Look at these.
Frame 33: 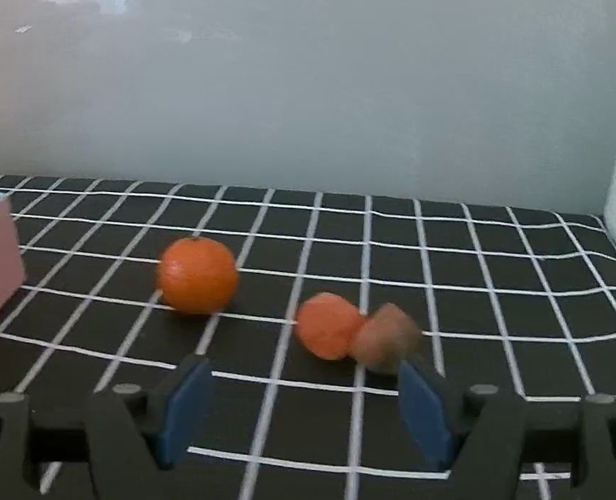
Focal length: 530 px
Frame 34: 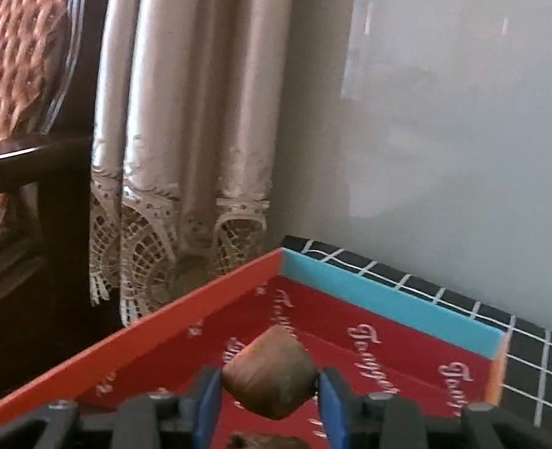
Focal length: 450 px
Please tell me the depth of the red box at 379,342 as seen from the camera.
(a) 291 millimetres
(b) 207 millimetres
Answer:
a
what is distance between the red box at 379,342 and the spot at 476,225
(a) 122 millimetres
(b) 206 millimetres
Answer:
b
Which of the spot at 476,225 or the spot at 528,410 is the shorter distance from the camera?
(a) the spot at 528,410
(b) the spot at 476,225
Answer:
a
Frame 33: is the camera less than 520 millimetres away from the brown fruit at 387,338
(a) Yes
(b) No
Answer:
a
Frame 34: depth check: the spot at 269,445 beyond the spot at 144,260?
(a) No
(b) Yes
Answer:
a
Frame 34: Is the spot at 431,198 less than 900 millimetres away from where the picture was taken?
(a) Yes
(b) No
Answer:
a
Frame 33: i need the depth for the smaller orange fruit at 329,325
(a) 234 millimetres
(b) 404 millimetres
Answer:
a
